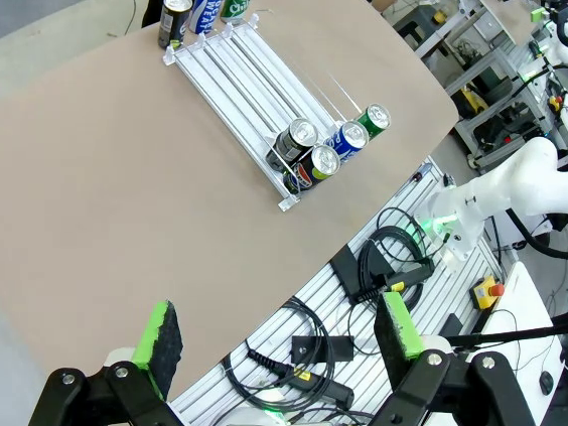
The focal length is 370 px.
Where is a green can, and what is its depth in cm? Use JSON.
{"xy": [376, 119], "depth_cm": 61.0}
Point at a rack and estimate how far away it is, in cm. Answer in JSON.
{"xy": [248, 84], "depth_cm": 70.9}
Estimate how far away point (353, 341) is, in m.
0.767
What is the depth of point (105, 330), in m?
0.499
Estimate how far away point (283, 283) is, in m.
0.616
